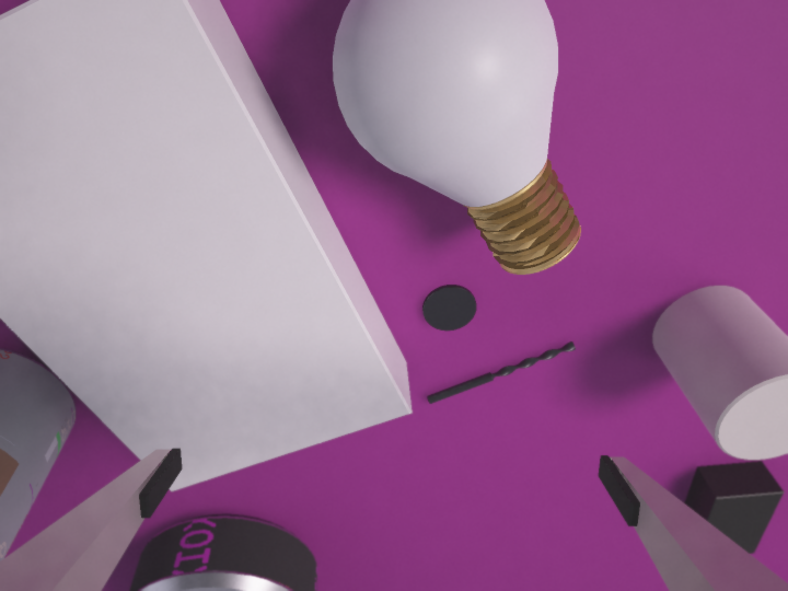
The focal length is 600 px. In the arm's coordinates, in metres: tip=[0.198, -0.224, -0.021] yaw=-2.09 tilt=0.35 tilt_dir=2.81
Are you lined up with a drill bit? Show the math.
Drill bit: at (499, 373)
Spot straight below the gripper: (379, 298)
Gap right in the image: about 0.047 m
Gap up in the image: about -0.034 m
Image right, in the arm's axes = (cos(yaw), sin(yaw)) = (cos(-2.09), sin(-2.09)) = (-0.496, -0.868)
Image up, in the arm's axes = (-sin(yaw), cos(yaw)) = (0.868, -0.496)
Move = gap right * image right + gap up * image up = 0.047 * (-0.496, -0.868) + (-0.034) * (0.868, -0.496) = (-0.053, -0.024) m
Goal = tip + move = (0.198, -0.224) + (-0.053, -0.024) = (0.145, -0.248) m
Distance to move = sqrt((-0.053)^2 + (-0.024)^2) = 0.058 m
Lined up (within 0.02 m)? 0.058 >= 0.02, so no
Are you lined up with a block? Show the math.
Block: at (736, 499)
Spot straight below the gripper: (379, 298)
Gap right in the image: about 0.156 m
Gap up in the image: about -0.098 m
Image right, in the arm's axes = (cos(yaw), sin(yaw)) = (cos(-2.09), sin(-2.09)) = (-0.496, -0.868)
Image up, in the arm's axes = (-sin(yaw), cos(yaw)) = (0.868, -0.496)
Move = gap right * image right + gap up * image up = 0.156 * (-0.496, -0.868) + (-0.098) * (0.868, -0.496) = (-0.162, -0.087) m
Goal = tip + move = (0.198, -0.224) + (-0.162, -0.087) = (0.036, -0.311) m
Distance to move = sqrt((-0.162)^2 + (-0.087)^2) = 0.184 m
Lined up (within 0.02 m)? 0.184 >= 0.02, so no
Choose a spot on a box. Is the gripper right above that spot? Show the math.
Box: at (177, 241)
Spot straight below the gripper: (379, 298)
Gap right in the image: about -0.056 m
Gap up in the image: about 0.039 m
Image right, in the arm's axes = (cos(yaw), sin(yaw)) = (cos(-2.09), sin(-2.09)) = (-0.496, -0.868)
Image up, in the arm's axes = (-sin(yaw), cos(yaw)) = (0.868, -0.496)
Move = gap right * image right + gap up * image up = -0.056 * (-0.496, -0.868) + 0.039 * (0.868, -0.496) = (0.062, 0.029) m
Goal = tip + move = (0.198, -0.224) + (0.062, 0.029) = (0.260, -0.195) m
Distance to move = sqrt(0.062^2 + 0.029^2) = 0.068 m
Lined up (within 0.02 m)? 0.068 >= 0.02, so no
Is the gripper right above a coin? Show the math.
Coin: at (449, 308)
Spot straight below the gripper: (379, 298)
Gap right in the image: about 0.025 m
Gap up in the image: about -0.003 m
Image right, in the arm's axes = (cos(yaw), sin(yaw)) = (cos(-2.09), sin(-2.09)) = (-0.496, -0.868)
Image up, in the arm's axes = (-sin(yaw), cos(yaw)) = (0.868, -0.496)
Move = gap right * image right + gap up * image up = 0.025 * (-0.496, -0.868) + (-0.003) * (0.868, -0.496) = (-0.015, -0.020) m
Goal = tip + move = (0.198, -0.224) + (-0.015, -0.020) = (0.183, -0.244) m
Distance to move = sqrt((-0.015)^2 + (-0.020)^2) = 0.025 m
Lined up (within 0.02 m)? 0.025 >= 0.02, so no
